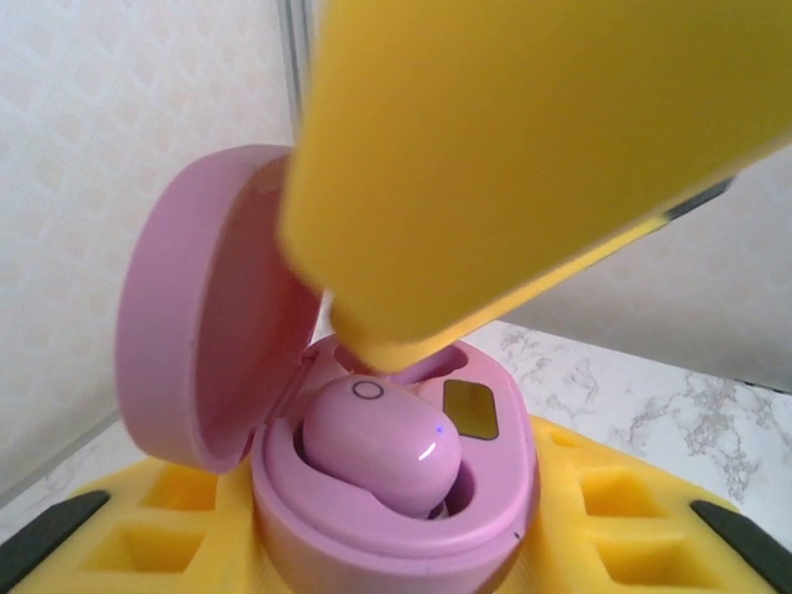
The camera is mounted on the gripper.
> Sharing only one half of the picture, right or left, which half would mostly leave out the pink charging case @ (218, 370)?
right
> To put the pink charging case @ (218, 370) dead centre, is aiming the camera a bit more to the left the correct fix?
yes
